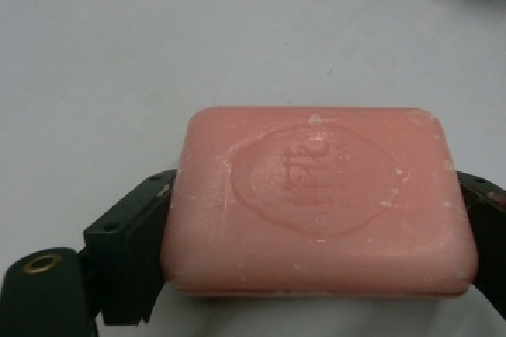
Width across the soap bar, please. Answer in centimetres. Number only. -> 4.6
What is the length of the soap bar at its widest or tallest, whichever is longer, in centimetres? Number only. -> 6.7
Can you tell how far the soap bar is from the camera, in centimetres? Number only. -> 6.7
